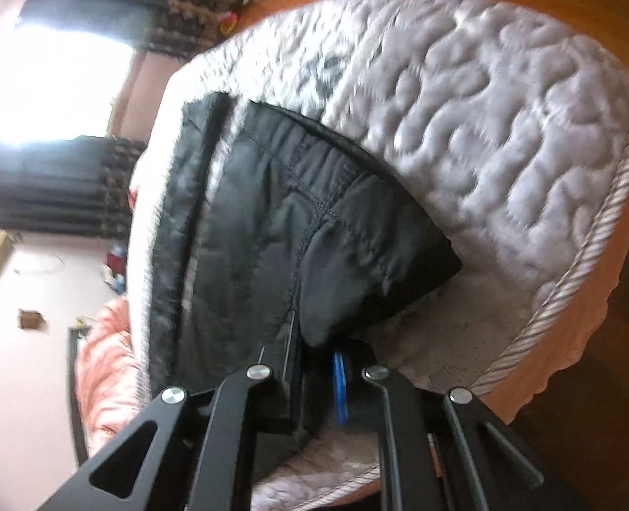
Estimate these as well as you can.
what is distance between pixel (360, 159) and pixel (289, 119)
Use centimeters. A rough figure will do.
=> 7 cm
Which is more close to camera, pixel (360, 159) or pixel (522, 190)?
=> pixel (522, 190)
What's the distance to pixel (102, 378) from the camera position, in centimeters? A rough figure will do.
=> 103 cm
